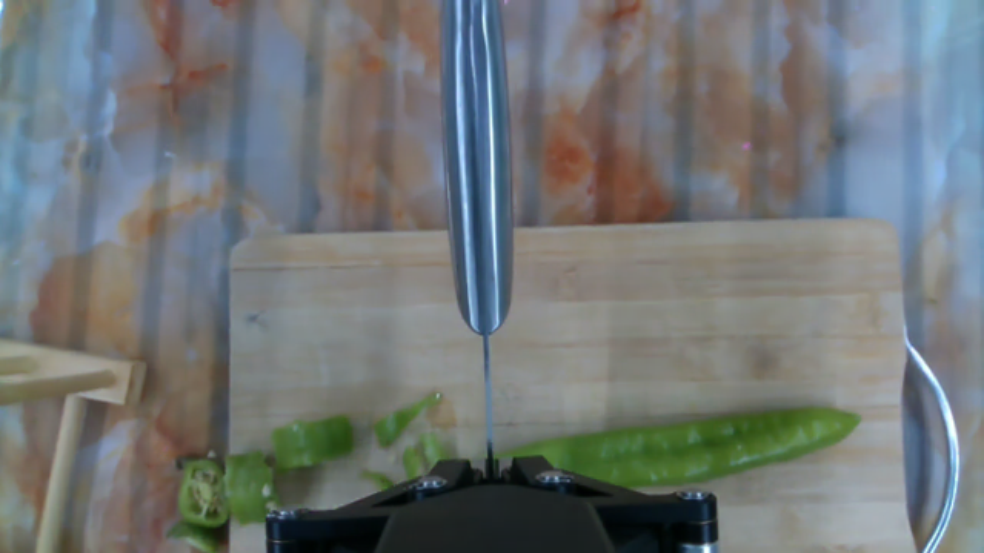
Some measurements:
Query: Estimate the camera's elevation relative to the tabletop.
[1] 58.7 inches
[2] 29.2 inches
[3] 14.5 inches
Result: 3
